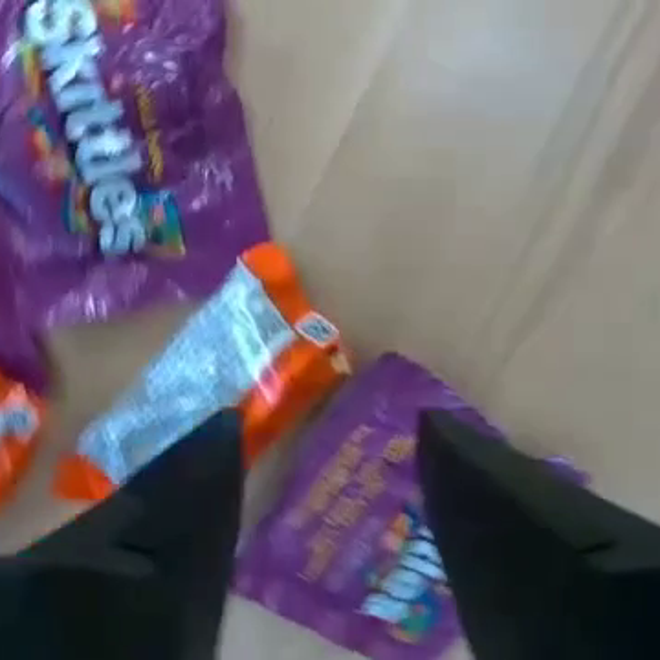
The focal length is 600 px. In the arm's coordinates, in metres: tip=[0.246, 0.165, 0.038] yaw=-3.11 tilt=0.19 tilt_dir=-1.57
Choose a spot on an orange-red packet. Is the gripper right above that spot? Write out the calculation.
Orange-red packet: pixel (253, 356)
Going straight down, the gripper lands at: (325, 389)
Gap right in the picture ≈ -0.018 m
Gap up in the picture ≈ 0.010 m
Picture right, in the arm's axes = (cos(yaw), sin(yaw)) = (cos(-3.11), sin(-3.11)) = (-1.000, -0.032)
Picture up, in the arm's axes = (-sin(yaw), cos(yaw)) = (0.032, -1.000)
Move = gap right × picture right + gap up × picture up = -0.018 × (-1.000, -0.032) + 0.010 × (0.032, -1.000) = (0.018, -0.009) m
Target = tip + move = (0.246, 0.165) + (0.018, -0.009) = (0.264, 0.156) m
Distance to move = √(0.018² + (-0.009)²) = 0.02012 m
Lined up (within 0.02 m)? 0.02012 ≥ 0.02, so no
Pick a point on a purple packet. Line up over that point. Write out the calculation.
Purple packet: pixel (90, 85)
Going straight down, the gripper lands at: (325, 389)
Gap right in the picture ≈ -0.054 m
Gap up in the picture ≈ 0.072 m
Picture right, in the arm's axes = (cos(yaw), sin(yaw)) = (cos(-3.11), sin(-3.11)) = (-1.000, -0.032)
Picture up, in the arm's axes = (-sin(yaw), cos(yaw)) = (0.032, -1.000)
Move = gap right × picture right + gap up × picture up = -0.054 × (-1.000, -0.032) + 0.072 × (0.032, -1.000) = (0.056, -0.070) m
Target = tip + move = (0.246, 0.165) + (0.056, -0.070) = (0.302, 0.095) m
Distance to move = √(0.056² + (-0.070)²) = 0.090 m
Lined up already (within 0.02 m)? 0.090 ≥ 0.02, so no
